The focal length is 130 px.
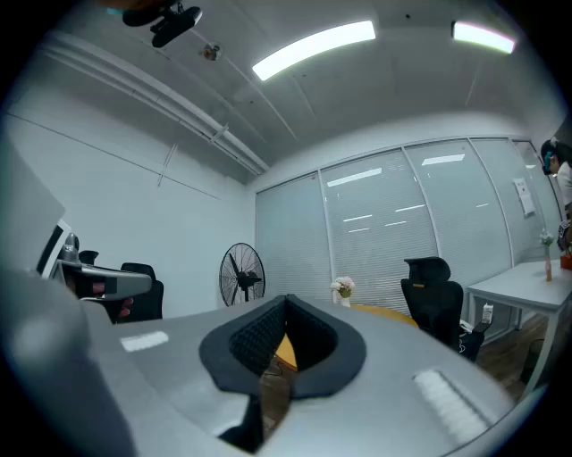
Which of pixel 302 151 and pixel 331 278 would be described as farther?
pixel 302 151

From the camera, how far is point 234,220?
2103mm

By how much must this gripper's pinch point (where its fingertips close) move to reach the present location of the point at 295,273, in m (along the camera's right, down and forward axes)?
(0.130, 0.509, 1.515)

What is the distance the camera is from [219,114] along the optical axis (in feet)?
5.99

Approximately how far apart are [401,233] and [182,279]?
240.1 cm

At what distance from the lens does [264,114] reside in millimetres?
2023

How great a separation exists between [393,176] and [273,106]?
1.72 metres

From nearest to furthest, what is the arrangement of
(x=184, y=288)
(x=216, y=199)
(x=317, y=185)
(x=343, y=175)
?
1. (x=184, y=288)
2. (x=343, y=175)
3. (x=317, y=185)
4. (x=216, y=199)

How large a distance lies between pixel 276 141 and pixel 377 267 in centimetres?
259.7

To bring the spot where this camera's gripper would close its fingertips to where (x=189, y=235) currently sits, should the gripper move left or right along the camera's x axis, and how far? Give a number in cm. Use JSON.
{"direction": "left", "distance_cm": 116.7}

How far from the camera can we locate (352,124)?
161.3cm

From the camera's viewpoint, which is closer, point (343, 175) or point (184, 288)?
point (184, 288)

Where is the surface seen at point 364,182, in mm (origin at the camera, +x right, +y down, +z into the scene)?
(925, -538, 1415)

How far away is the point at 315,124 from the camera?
6.421 ft

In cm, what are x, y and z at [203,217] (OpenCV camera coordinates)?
(-111.1, -14.8, 166.7)

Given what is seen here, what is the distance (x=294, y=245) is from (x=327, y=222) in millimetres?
501

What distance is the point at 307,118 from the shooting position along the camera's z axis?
204.2 cm

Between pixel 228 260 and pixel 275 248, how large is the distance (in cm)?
64.2

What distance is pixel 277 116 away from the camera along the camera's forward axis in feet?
6.74

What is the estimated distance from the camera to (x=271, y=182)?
2.15m

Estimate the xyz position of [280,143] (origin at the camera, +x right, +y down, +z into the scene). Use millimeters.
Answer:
(-96, -1579, 2268)

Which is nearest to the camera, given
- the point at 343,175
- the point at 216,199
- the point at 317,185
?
the point at 343,175

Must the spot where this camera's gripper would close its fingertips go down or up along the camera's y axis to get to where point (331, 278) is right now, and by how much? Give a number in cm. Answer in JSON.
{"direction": "down", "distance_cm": 50.4}

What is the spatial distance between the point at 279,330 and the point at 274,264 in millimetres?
1762

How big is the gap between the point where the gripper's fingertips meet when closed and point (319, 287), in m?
1.51

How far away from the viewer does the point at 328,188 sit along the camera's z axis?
1.64m
